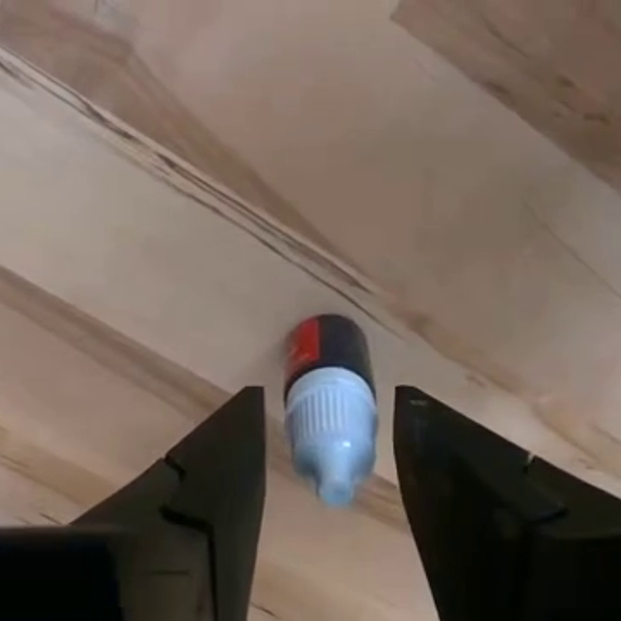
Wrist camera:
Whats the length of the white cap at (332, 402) 2.4 cm end to end.
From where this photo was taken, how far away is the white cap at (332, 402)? I'd say 10.1 cm.
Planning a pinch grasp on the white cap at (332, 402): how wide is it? 1.6 cm
